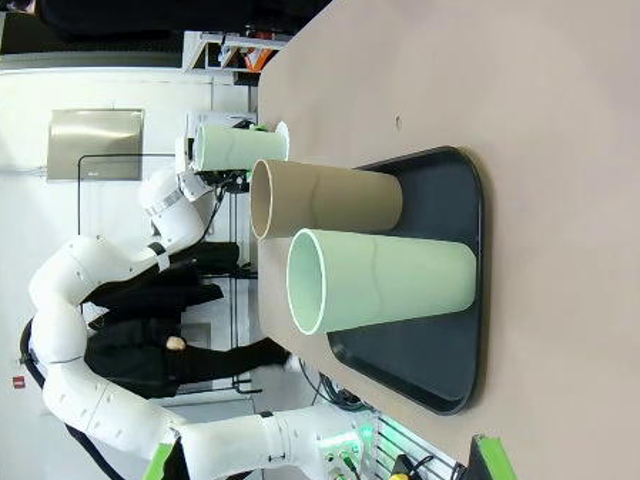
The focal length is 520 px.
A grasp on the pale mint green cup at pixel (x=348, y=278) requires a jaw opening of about 7 centimeters.
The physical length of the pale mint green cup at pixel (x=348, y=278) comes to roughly 17 centimeters.
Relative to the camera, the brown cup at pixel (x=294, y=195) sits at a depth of 51 centimeters.
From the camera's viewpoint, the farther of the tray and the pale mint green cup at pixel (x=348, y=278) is the tray.
